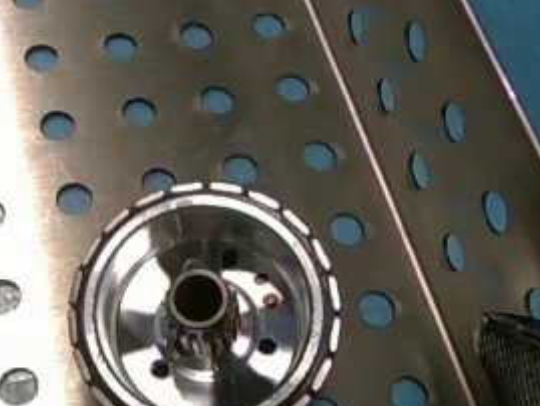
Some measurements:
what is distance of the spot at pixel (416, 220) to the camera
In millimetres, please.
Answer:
132 mm.
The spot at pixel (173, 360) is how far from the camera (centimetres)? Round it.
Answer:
10 cm.
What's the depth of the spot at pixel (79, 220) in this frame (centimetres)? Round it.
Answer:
12 cm.
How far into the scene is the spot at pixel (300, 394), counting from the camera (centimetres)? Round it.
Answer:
10 cm.
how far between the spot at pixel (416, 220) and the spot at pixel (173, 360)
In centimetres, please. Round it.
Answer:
5 cm.
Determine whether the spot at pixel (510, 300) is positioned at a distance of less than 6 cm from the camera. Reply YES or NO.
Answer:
NO.
